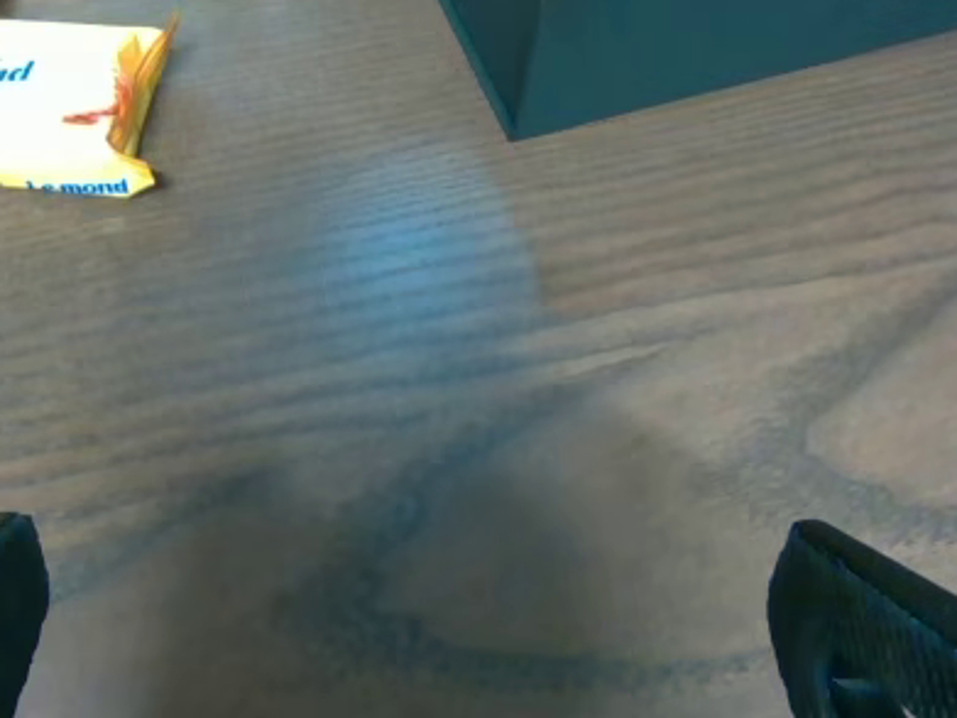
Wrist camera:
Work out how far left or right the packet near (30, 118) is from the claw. It's 100 mm to the left.
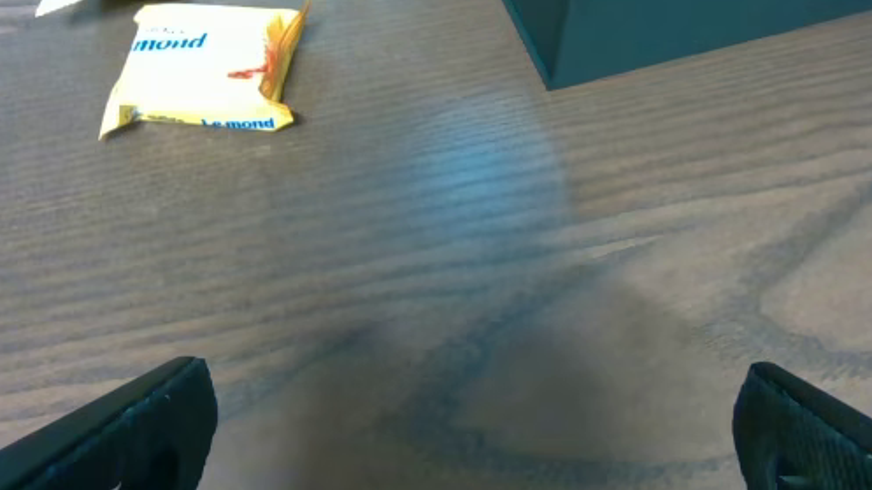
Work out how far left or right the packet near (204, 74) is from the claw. It's 100 mm to the left.
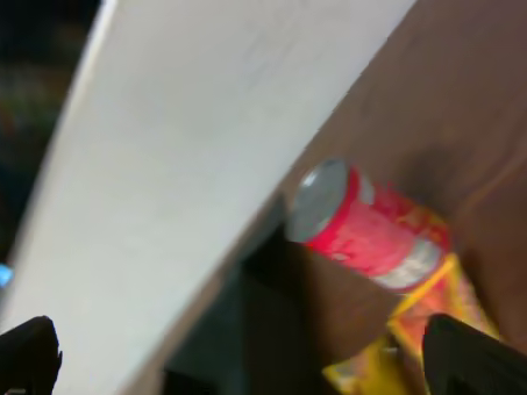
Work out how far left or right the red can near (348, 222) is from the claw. It's 73 mm to the right.
